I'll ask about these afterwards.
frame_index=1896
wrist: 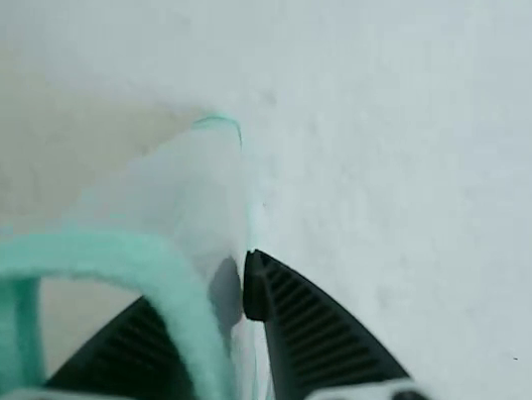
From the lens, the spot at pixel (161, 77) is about 11 in away.
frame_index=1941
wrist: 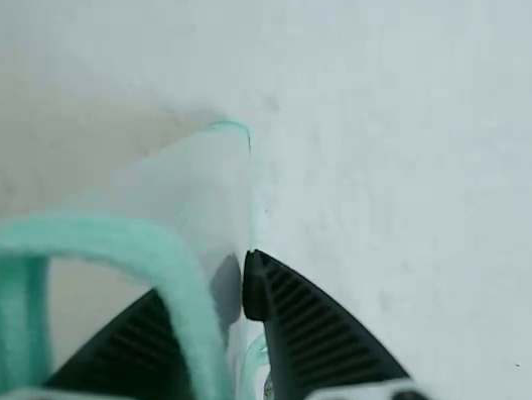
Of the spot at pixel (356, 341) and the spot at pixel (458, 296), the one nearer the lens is the spot at pixel (356, 341).
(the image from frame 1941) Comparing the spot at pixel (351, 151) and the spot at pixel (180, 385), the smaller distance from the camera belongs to the spot at pixel (180, 385).
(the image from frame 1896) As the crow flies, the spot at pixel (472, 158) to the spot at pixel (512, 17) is 3 in.
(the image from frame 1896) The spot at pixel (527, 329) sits 11 in from the camera.
